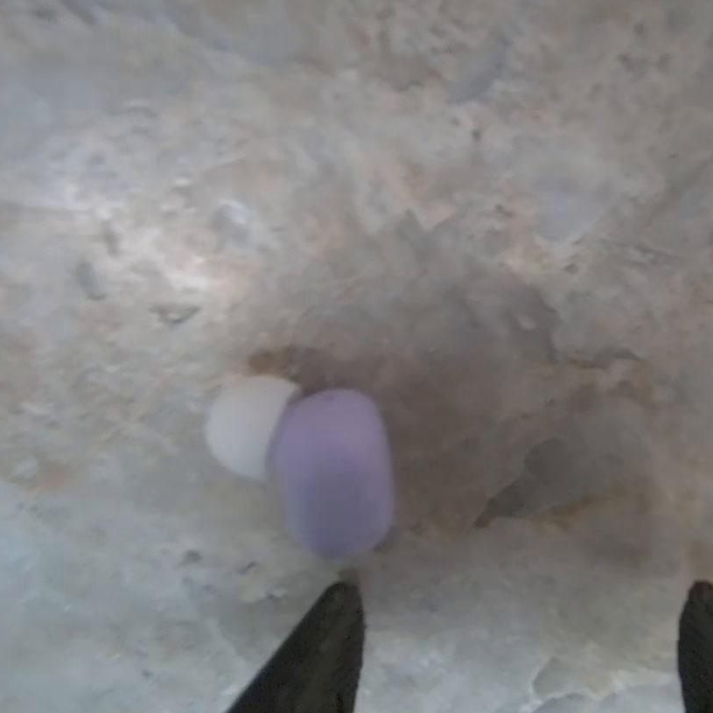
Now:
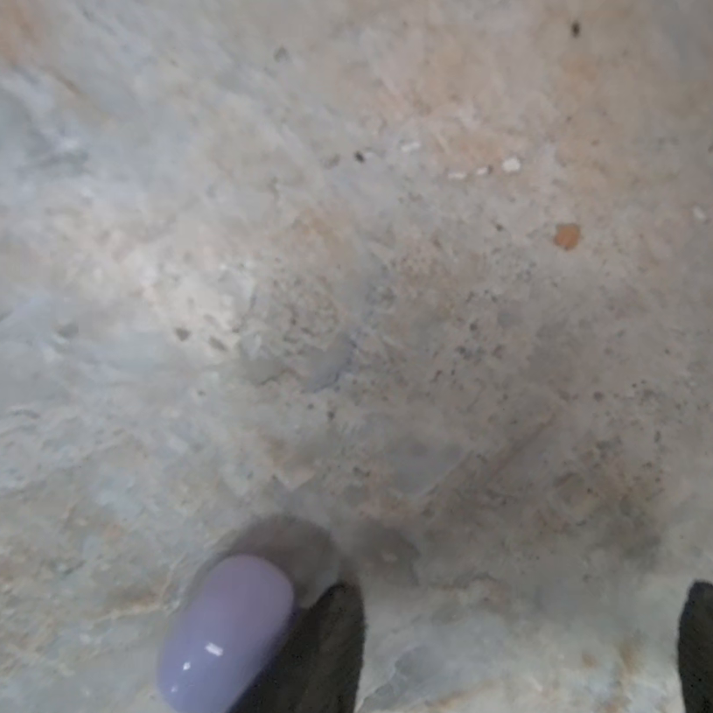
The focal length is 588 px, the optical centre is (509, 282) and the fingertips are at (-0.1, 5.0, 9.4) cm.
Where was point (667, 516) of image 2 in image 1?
out of view
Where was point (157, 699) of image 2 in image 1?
[267, 489]
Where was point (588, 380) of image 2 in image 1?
out of view
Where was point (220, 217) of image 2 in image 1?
out of view
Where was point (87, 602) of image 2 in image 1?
[198, 361]
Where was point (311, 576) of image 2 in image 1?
[441, 342]
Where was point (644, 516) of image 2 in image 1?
out of view
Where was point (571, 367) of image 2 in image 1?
out of view
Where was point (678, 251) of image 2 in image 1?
out of view
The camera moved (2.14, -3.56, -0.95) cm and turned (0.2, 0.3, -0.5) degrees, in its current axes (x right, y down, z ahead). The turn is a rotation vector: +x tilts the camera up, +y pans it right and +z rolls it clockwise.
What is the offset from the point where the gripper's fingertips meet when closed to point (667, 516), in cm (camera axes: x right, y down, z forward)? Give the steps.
Match in image 1: out of view, so can't triangulate
Depth ≈ 10.0 cm
Right of the camera ≈ 2.7 cm
Down from the camera ≈ 3.7 cm
From the fingertips = (right, down, depth) - fingertips = (2.7, 3.7, 10.0) - (-0.1, 5.0, 9.4) = (2.8, -1.3, 0.6) cm
Between the fingers? maybe
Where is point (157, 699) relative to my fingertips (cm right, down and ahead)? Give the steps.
Match in image 1: (267, 489)
Lens distortion: small
With the camera's turn undone = (267, 489) rotated by (-0.2, -0.3, 0.5) degrees = (261, 490)
Shift in y = 490 - 699 = -209 px
Pixels from centre = 490 - 282 = 208 px
Depth = (focal length * move down - pixels from centre * move ahead) / shift = (588 * (-3.56) - 208 * (-0.95)) / (-209) = (-2093.28 - (-197.6)) / (-209) = -1895.68 / (-209) = 9.1 cm
Right of the camera ≈ -5.4 cm
Down from the camera ≈ 6.0 cm
From the fingertips = (right, down, depth) - fingertips = (-5.4, 6.0, 9.1) - (-0.1, 5.0, 9.4) = (-5.3, 1.0, -0.3) cm
Between the fingers? no
